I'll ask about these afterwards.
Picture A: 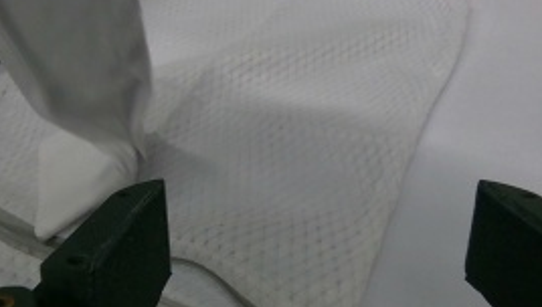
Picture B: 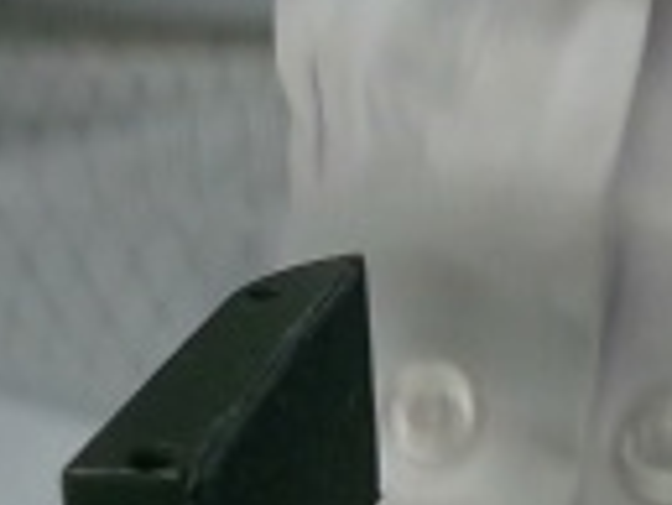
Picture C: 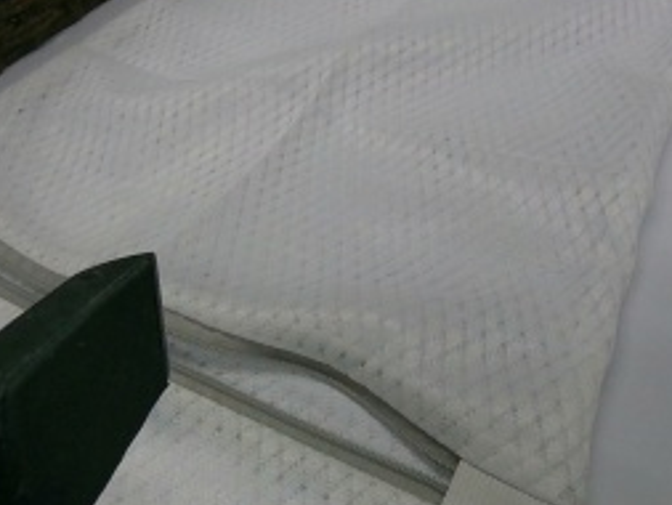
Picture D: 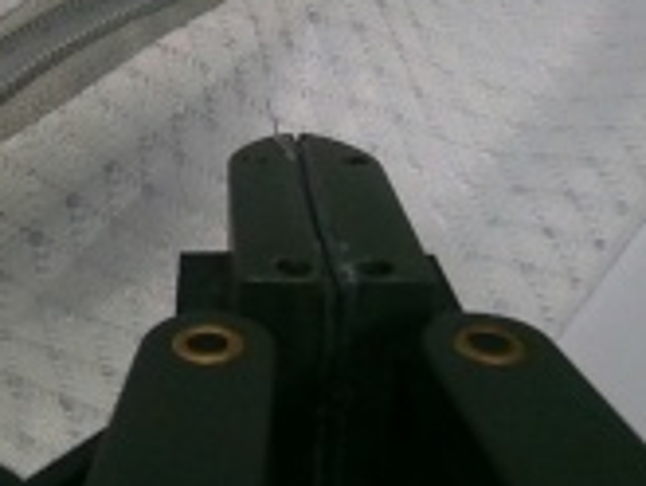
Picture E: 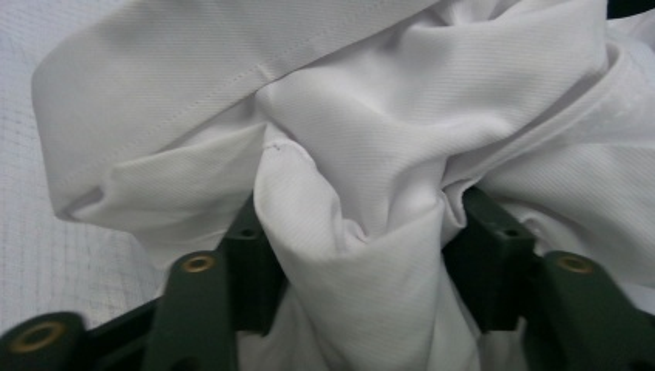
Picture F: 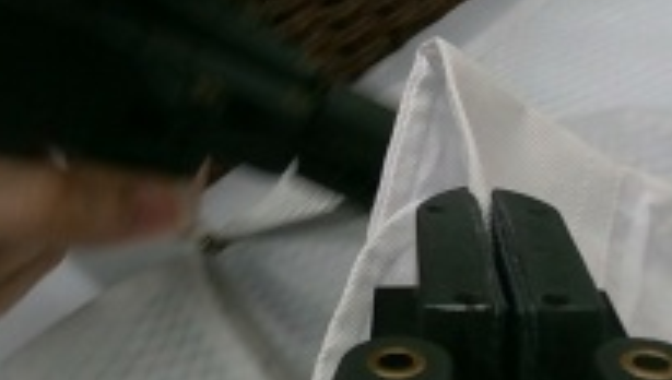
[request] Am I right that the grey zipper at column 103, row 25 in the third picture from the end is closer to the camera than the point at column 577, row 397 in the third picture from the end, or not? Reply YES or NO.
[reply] NO
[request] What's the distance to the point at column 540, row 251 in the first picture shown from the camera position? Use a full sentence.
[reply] The distance between the lens and the point at column 540, row 251 in the first picture shown is 75 mm.
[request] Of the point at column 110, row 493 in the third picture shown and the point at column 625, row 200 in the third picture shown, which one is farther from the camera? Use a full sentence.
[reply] Between the point at column 625, row 200 in the third picture shown and the point at column 110, row 493 in the third picture shown, the object deeper in the scene is the point at column 625, row 200 in the third picture shown.
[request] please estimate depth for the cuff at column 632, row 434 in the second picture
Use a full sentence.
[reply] The picture puts the cuff at column 632, row 434 in the second picture at a depth of 106 mm.
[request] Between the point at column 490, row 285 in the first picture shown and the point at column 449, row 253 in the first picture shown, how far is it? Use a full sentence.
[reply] The point at column 449, row 253 in the first picture shown and the point at column 490, row 285 in the first picture shown sit about 104 mm from each other.
